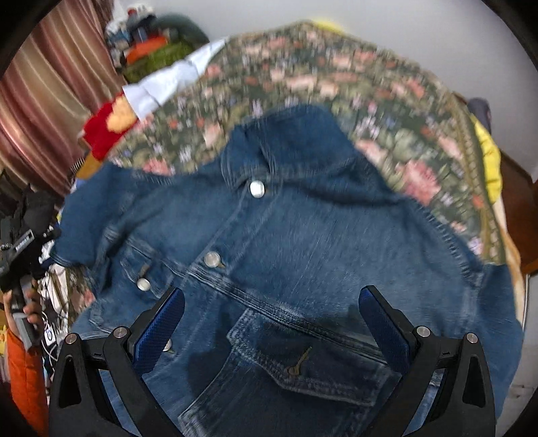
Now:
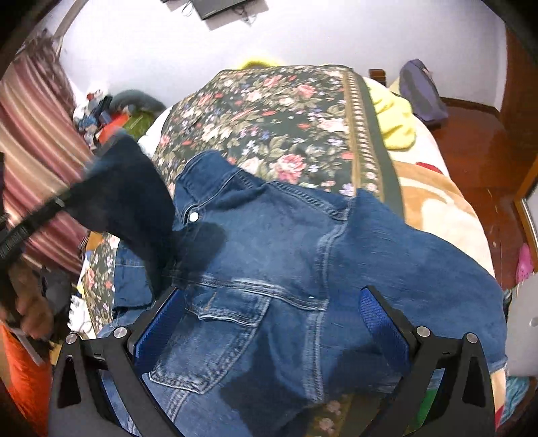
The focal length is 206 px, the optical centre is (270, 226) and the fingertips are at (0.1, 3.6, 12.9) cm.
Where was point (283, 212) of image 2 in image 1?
[415, 245]
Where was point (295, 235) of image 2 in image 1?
[426, 284]
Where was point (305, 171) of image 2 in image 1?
[439, 197]
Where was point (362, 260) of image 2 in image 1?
[492, 345]
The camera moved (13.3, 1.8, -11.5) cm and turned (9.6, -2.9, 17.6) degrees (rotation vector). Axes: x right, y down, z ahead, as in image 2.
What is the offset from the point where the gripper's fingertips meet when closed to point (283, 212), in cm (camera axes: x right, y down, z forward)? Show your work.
Same point in image 1: (415, 245)
Lens distortion: too large to triangulate
Depth by eye ≈ 26.7 cm
Right of the camera = (x − centre x) × depth ÷ focal length = (283 − 270) × 26.7 ÷ 206 = 1.7 cm
Down from the camera = (y − centre y) × depth ÷ focal length = (212 − 226) × 26.7 ÷ 206 = -1.8 cm
From the fingertips = (right, down, depth) − fingertips = (1.7, -1.8, 26.7) − (0.1, 3.6, 12.9) = (1.6, -5.4, 13.8) cm
Would closing now pinch that exact spot? no
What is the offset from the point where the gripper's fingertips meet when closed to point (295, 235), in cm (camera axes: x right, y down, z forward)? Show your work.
Same point in image 1: (426, 284)
Lens distortion: too large to triangulate
Depth by eye ≈ 24.1 cm
Right of the camera = (x − centre x) × depth ÷ focal length = (295 − 270) × 24.1 ÷ 206 = 2.9 cm
Down from the camera = (y − centre y) × depth ÷ focal length = (235 − 226) × 24.1 ÷ 206 = 1.1 cm
From the fingertips = (right, down, depth) − fingertips = (2.9, 1.1, 24.1) − (0.1, 3.6, 12.9) = (2.8, -2.5, 11.2) cm
Would closing now pinch that exact spot? no
